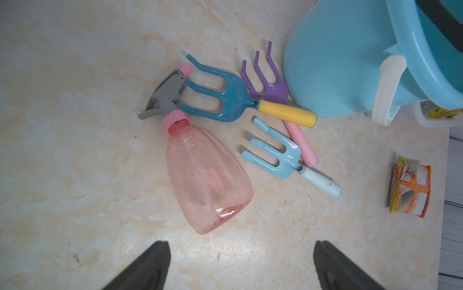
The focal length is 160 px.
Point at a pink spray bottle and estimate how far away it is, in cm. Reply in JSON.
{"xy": [208, 176], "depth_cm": 16.8}
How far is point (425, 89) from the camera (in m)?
0.142
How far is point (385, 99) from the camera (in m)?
0.161
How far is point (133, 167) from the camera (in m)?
0.207
